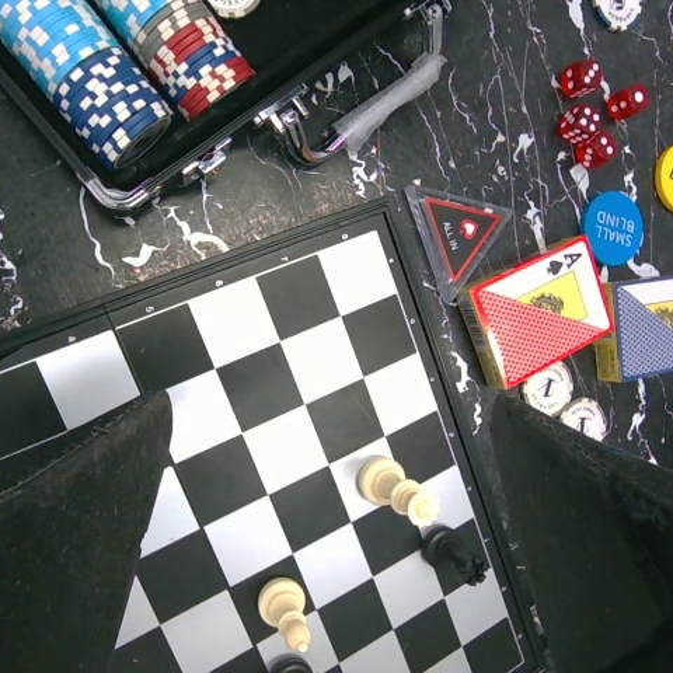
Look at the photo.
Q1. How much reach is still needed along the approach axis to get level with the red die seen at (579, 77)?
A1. 0.267 m

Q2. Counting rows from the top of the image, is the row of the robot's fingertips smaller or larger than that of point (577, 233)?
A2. larger

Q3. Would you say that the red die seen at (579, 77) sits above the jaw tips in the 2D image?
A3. yes

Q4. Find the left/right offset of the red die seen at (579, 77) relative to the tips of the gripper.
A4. 0.154 m right

